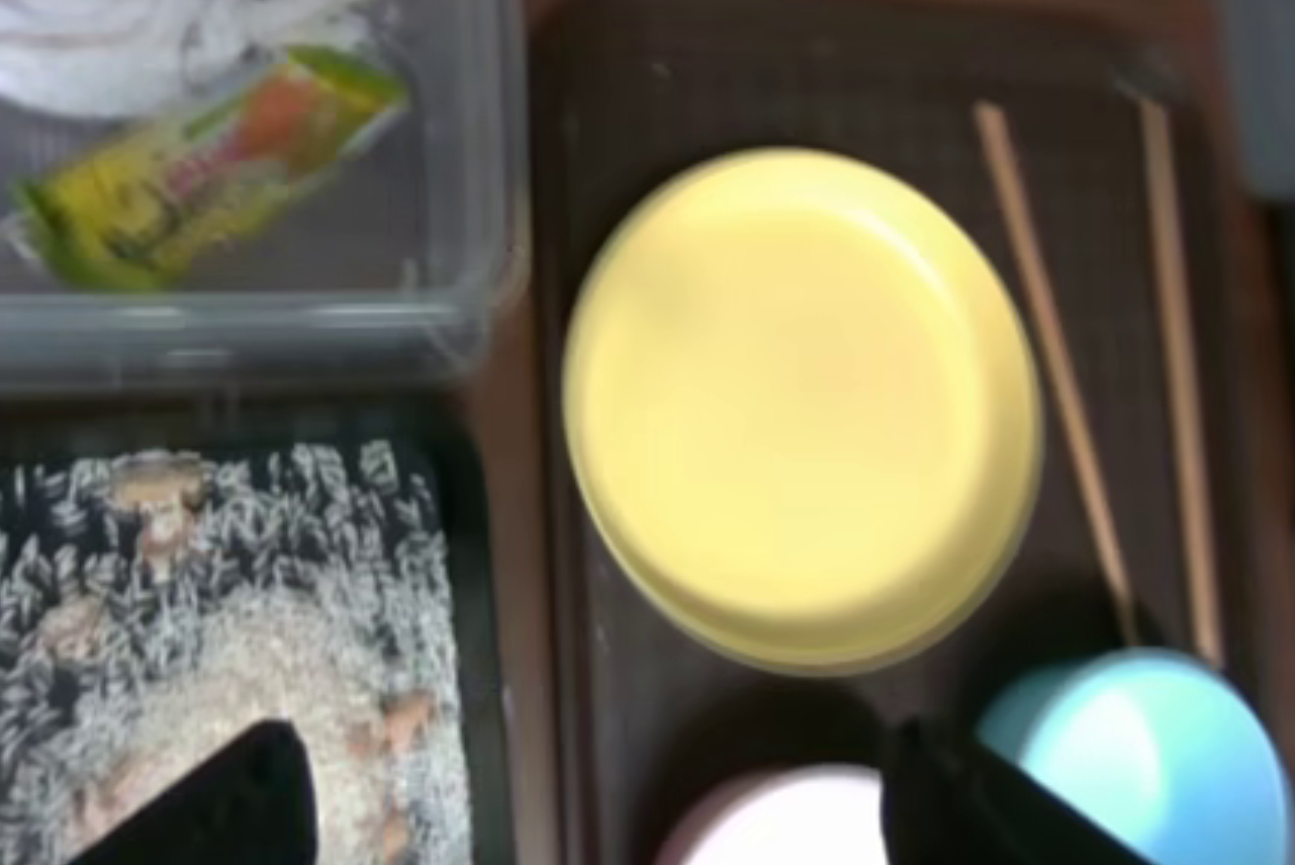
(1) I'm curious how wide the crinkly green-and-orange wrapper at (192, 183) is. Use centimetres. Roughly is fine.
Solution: approximately 4 cm
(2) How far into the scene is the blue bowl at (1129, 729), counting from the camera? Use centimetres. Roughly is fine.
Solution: approximately 39 cm
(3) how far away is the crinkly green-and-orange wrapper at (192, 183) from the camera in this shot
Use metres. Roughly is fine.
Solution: approximately 0.31 m
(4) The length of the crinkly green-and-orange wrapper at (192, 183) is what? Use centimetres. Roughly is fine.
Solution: approximately 13 cm
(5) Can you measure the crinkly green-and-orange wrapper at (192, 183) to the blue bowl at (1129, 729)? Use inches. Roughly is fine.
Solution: approximately 16 in
